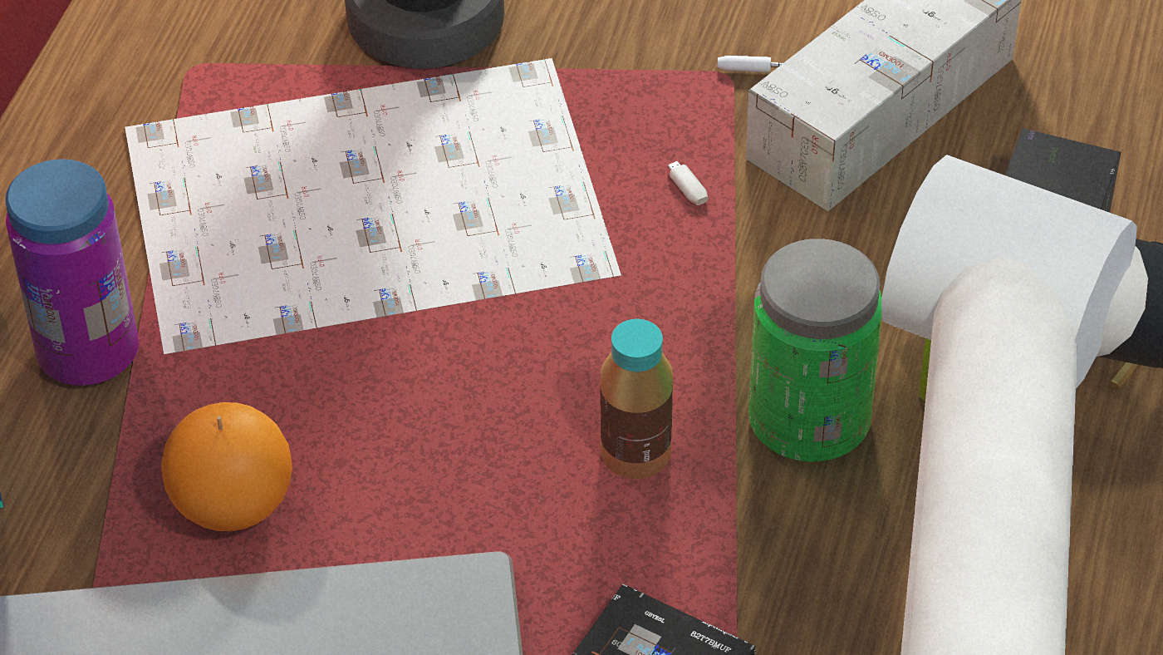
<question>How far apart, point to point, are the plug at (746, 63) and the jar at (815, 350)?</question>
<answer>Approximately 0.4 metres.</answer>
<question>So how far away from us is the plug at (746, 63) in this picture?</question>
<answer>Approximately 2.0 metres.</answer>
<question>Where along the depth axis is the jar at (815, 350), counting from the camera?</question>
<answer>Approximately 1.7 metres.</answer>
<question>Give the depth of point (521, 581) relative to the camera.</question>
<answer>Approximately 1.7 metres.</answer>
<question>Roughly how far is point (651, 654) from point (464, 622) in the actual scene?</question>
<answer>Approximately 0.1 metres.</answer>
